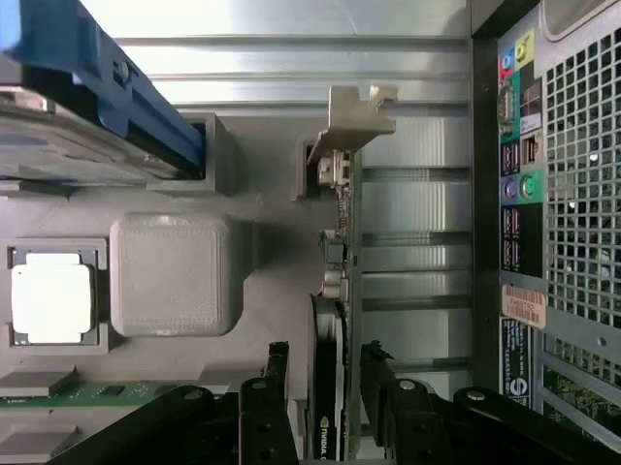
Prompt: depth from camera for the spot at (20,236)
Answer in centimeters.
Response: 21.9 centimeters.

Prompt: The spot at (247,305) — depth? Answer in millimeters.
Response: 227 millimeters.

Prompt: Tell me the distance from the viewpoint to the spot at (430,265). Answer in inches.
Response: 9.3 inches.

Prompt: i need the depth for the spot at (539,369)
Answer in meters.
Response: 0.217 meters.

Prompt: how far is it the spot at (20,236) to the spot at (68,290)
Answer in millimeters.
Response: 47 millimeters.

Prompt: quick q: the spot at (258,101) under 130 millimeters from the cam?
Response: No.

